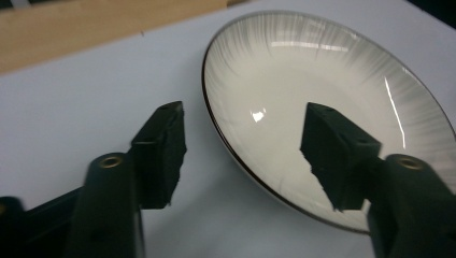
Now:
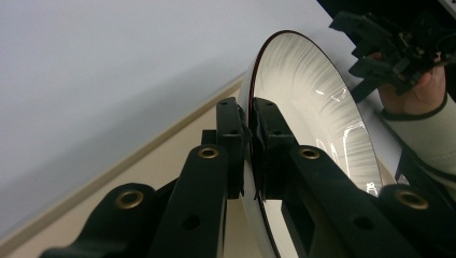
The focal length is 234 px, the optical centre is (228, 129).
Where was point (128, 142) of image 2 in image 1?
out of view
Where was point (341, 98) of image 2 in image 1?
moved
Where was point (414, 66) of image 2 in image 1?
out of view
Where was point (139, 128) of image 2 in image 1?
out of view
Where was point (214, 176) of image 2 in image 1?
on the gripper
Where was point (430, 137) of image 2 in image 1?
out of view
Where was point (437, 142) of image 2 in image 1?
out of view
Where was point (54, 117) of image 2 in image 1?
out of view
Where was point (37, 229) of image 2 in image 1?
out of view
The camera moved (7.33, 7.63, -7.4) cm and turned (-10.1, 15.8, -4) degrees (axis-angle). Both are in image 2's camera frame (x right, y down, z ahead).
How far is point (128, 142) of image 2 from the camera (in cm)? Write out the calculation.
In image 1: out of view, so can't triangulate
Depth: about 19.4 cm
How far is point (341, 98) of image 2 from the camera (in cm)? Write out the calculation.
In image 1: it moved, so can't triangulate
Depth: about 21.0 cm
